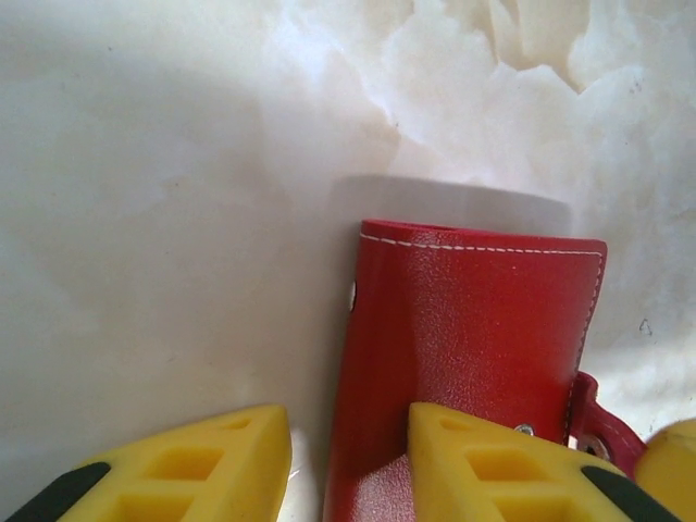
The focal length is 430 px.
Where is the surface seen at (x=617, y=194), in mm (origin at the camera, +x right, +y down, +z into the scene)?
(91, -23, 139)

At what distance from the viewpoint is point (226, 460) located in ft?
0.21

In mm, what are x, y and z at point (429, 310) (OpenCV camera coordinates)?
(18, 9, 87)

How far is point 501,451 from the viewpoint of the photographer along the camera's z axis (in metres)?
0.07

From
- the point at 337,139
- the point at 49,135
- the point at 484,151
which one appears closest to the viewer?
the point at 49,135

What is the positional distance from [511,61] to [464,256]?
0.05 metres

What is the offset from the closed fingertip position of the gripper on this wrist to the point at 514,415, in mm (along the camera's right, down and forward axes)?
(43, 4, 14)

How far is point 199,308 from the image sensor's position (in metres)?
0.08

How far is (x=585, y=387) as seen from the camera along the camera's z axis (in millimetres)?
119

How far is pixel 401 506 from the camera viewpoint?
3.86 inches

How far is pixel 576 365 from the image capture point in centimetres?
12.0

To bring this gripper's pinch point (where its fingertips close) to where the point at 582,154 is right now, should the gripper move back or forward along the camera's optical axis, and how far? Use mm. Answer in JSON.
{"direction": "forward", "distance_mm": 32}

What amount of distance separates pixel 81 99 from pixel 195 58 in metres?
0.02

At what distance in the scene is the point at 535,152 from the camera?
0.377ft

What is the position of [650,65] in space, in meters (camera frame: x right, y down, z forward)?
(0.098, -0.063, 0.134)

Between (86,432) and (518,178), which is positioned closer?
(86,432)

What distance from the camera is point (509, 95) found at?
0.347ft

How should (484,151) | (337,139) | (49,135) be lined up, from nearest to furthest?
(49,135) < (337,139) < (484,151)

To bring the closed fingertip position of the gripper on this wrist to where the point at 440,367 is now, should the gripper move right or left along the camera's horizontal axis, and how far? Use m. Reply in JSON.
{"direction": "right", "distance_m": 0.021}

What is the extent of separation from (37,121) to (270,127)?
3.5cm

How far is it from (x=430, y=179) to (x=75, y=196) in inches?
2.78

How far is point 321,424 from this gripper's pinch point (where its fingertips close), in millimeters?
7

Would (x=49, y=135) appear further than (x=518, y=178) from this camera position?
No

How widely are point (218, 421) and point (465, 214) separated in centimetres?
7.4

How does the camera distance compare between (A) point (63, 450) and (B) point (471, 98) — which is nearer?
(A) point (63, 450)

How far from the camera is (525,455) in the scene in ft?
0.23
